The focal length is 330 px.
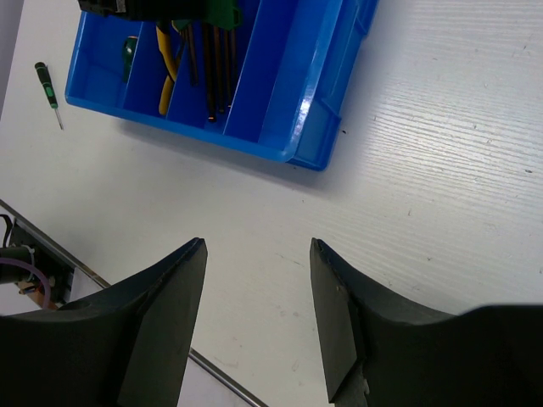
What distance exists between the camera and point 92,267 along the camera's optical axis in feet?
1.71

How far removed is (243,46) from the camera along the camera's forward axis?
37.2 centimetres

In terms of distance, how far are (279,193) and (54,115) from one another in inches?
19.40

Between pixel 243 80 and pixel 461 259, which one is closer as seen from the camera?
pixel 461 259

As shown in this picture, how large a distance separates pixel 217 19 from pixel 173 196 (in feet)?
0.71

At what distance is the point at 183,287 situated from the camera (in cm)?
11.3

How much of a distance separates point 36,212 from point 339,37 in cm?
63.2

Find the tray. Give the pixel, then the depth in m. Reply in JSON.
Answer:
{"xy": [314, 110], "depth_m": 0.265}

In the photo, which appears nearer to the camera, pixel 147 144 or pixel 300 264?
pixel 300 264

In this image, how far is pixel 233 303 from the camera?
380mm

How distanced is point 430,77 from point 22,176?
0.73 meters

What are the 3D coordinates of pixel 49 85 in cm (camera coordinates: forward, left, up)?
(59.8, 40.4, 22.5)

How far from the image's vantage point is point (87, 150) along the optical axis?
1.771 ft

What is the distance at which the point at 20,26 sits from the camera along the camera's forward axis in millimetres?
678

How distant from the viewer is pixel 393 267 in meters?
0.29

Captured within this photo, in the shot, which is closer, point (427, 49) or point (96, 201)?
point (427, 49)

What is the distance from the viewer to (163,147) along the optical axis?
1.471ft

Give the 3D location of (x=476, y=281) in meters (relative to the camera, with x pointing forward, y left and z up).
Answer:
(0.261, -0.163, -0.058)
